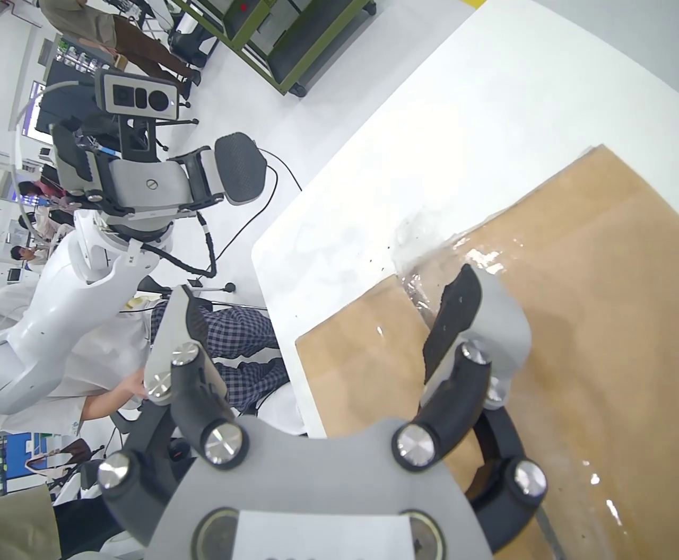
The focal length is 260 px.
What's the depth of the tape at 440,249 in this frame (inches)? Round it.
Answer: 6
Can you tell if the spot at pixel 597,226 is closer to the camera than the spot at pixel 158,163? (Y/N)
Answer: Y
Please give distance of the spot at pixel 235,106 from the tape at 440,249. Measure in inches. Round it.
Answer: 86
Which of the spot at pixel 495,197 and the spot at pixel 255,54 is at the front, depth-wise?
Answer: spot at pixel 495,197
